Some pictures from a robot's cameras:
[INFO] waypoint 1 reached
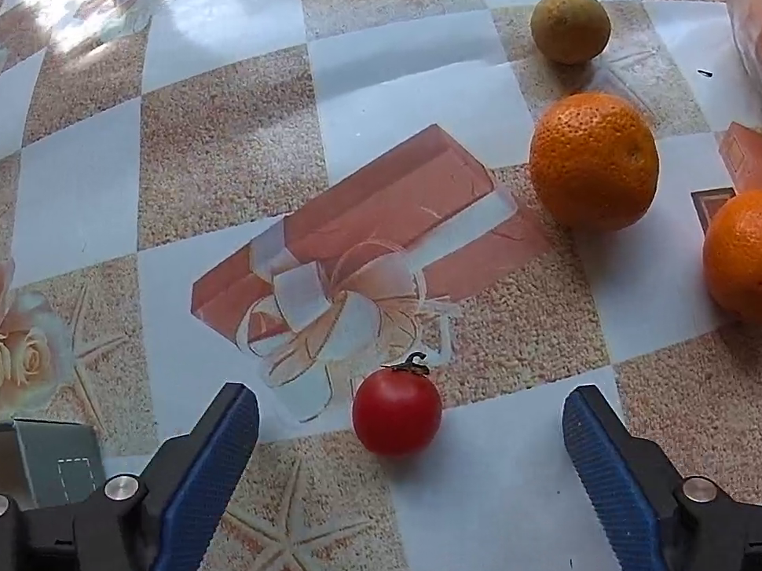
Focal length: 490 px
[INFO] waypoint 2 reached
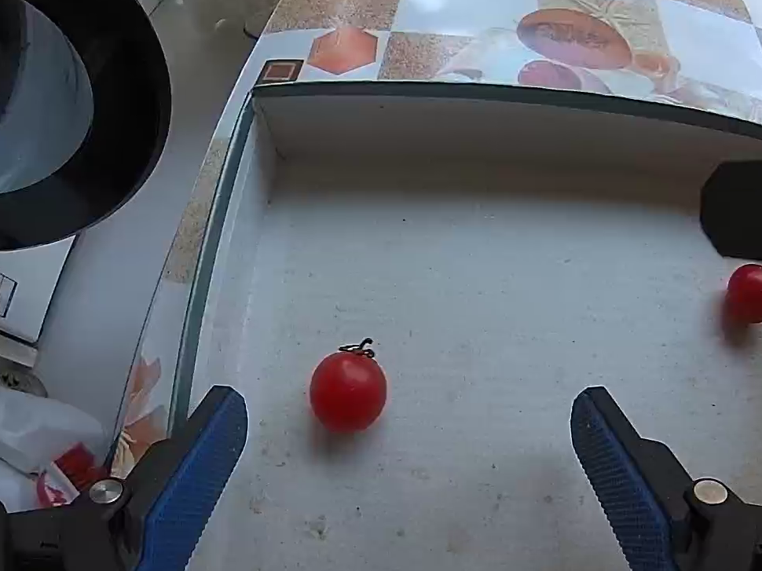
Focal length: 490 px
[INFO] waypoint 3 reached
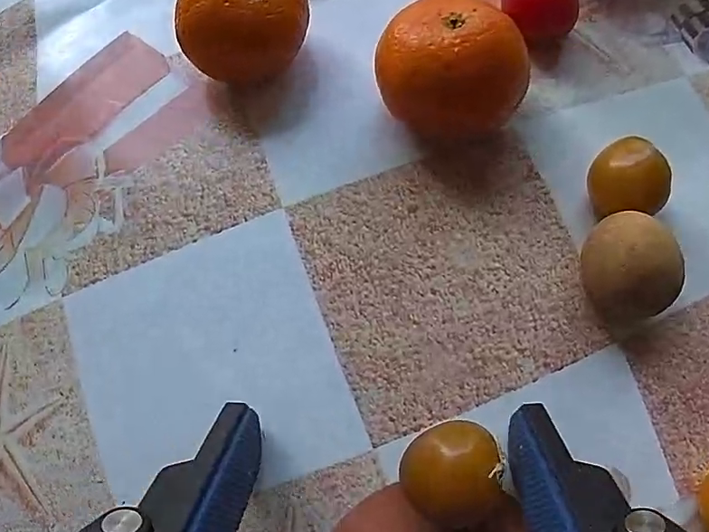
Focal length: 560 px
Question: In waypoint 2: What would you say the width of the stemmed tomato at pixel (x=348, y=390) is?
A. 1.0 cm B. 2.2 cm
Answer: B

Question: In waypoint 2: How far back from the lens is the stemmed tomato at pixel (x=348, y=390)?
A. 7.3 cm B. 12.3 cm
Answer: B

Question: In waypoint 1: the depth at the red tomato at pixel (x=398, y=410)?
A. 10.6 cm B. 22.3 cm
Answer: A

